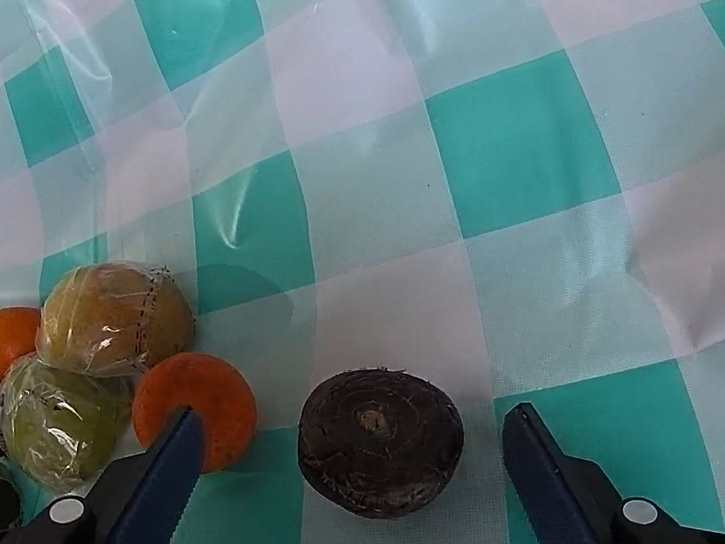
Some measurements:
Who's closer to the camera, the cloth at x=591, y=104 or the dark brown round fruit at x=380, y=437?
The dark brown round fruit.
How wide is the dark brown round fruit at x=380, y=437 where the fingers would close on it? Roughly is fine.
41 mm.
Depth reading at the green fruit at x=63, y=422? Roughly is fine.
151 mm.
